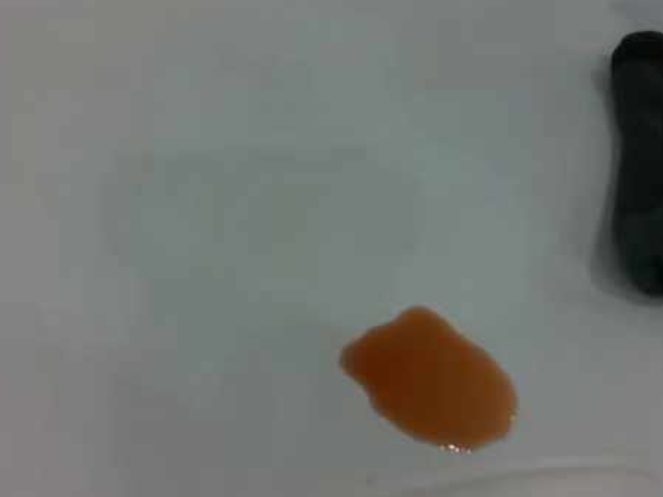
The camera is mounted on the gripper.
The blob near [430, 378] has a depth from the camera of 0.260 metres.
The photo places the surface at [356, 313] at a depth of 0.269 metres.
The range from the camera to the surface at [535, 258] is 0.295 metres.
